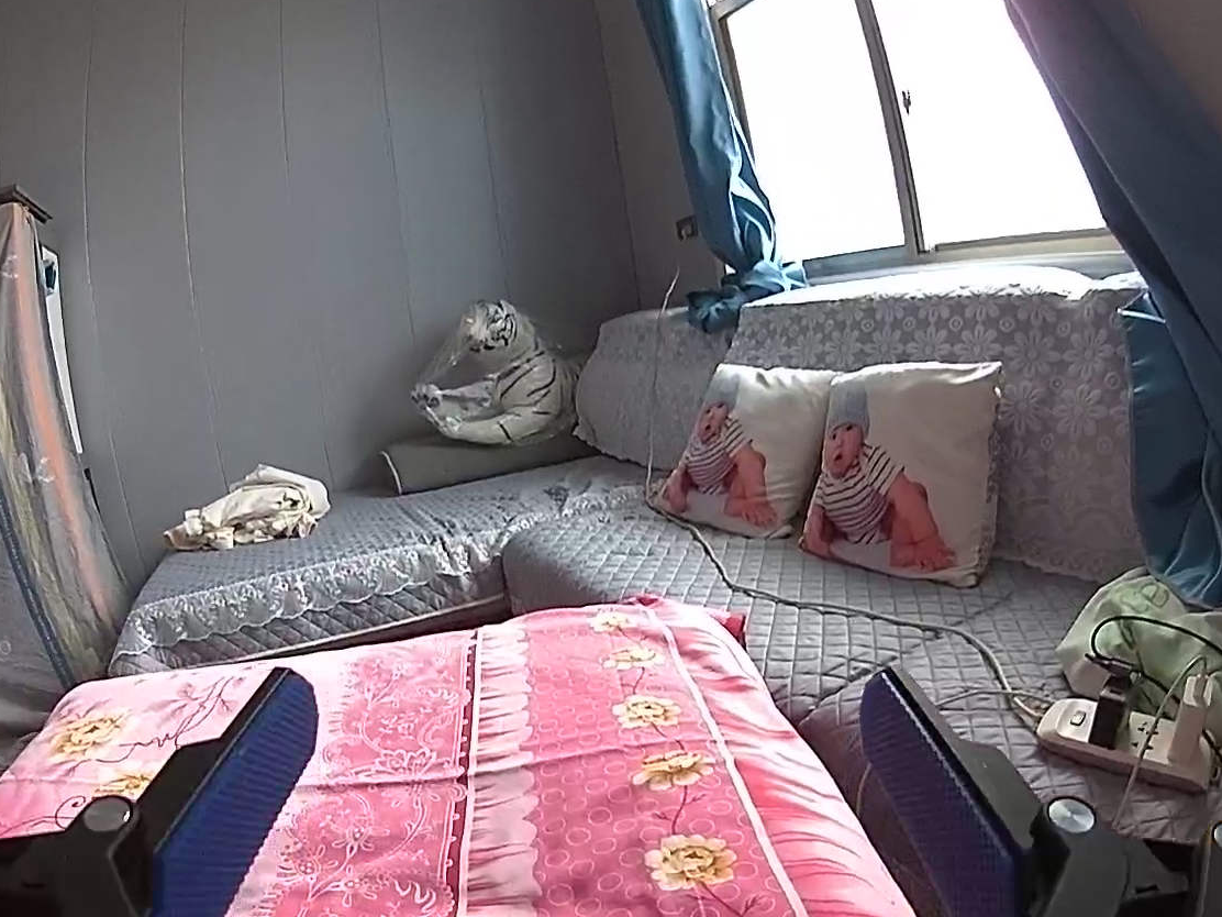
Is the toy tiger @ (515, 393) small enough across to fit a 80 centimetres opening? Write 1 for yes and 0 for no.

1

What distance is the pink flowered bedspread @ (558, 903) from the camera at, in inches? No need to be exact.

approximately 13 inches

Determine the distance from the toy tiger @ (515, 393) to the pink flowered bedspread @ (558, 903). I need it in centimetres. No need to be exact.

approximately 211 centimetres

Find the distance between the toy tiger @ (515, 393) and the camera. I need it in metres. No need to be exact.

approximately 2.35 metres

